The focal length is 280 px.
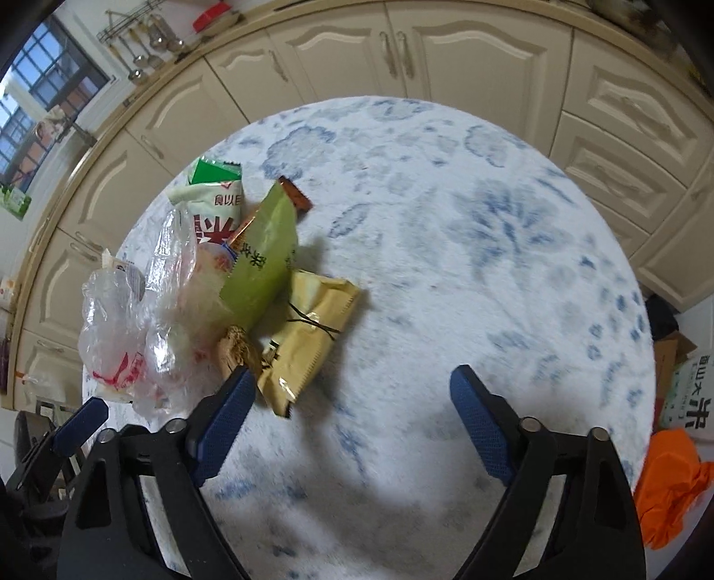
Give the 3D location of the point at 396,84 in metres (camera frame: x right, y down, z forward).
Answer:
(0.122, -0.553, 0.572)

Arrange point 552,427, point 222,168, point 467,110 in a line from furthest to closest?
point 467,110 > point 222,168 > point 552,427

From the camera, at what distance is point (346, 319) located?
14.6 centimetres

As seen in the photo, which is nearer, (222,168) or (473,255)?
(473,255)

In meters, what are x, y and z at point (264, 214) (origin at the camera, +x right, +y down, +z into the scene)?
(-0.043, -0.039, 0.129)

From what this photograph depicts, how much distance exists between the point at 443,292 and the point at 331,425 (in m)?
0.091

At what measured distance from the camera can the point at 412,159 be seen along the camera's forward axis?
18.0cm

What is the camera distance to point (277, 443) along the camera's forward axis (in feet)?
0.443

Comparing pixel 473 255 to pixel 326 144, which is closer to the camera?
pixel 473 255

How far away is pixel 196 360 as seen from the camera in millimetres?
131

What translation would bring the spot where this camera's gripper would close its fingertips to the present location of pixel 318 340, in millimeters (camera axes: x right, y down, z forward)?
(-16, -14, -2)

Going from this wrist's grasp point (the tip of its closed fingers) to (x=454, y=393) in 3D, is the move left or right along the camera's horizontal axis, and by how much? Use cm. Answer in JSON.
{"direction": "right", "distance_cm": 4.2}

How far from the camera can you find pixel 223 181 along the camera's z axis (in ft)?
0.548

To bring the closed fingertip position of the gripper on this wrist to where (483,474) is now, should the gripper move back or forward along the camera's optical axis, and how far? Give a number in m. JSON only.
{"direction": "back", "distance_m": 0.029}

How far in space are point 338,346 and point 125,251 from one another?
0.329 meters

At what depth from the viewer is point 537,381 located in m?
0.109

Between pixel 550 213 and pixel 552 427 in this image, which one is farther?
pixel 550 213

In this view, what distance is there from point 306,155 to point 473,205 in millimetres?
144

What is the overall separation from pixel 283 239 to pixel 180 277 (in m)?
0.057

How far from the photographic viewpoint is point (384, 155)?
18.9cm

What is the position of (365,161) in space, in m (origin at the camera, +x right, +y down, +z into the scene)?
(0.011, -0.099, 0.192)

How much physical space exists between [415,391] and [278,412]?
0.216ft

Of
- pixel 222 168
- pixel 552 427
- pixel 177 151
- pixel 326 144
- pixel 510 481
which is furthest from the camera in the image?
pixel 177 151

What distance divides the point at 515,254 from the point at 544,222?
0.034 meters

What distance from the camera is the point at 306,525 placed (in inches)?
4.38

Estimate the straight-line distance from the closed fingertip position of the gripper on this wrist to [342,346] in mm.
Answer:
19

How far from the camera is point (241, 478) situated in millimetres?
131
